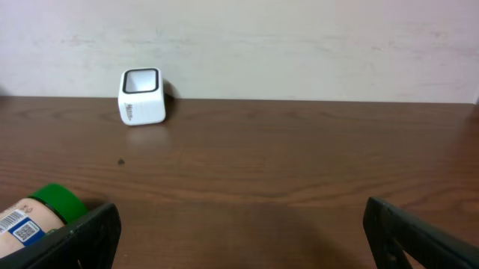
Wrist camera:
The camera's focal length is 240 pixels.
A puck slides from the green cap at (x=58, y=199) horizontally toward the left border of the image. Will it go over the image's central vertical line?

no

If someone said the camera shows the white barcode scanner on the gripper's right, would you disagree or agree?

disagree

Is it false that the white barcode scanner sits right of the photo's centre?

yes

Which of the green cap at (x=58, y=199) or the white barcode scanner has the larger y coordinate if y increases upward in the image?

the white barcode scanner

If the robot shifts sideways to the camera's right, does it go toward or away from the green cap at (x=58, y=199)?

away from

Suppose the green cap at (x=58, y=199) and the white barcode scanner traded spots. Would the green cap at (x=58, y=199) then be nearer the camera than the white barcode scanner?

no

